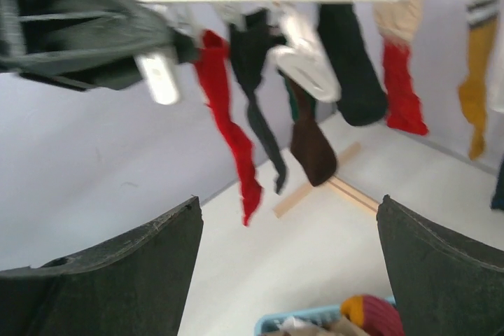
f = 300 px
**lateral offset of the white clip at pixel x=300, y=59 from the gripper fingers (centimeters)? Number only. Use signs: + is right.**
0.6

**What's the forward offset of the white clip at pixel x=300, y=59 from the fingertips along the tool axis (centimeters)? Number only.**
7.6

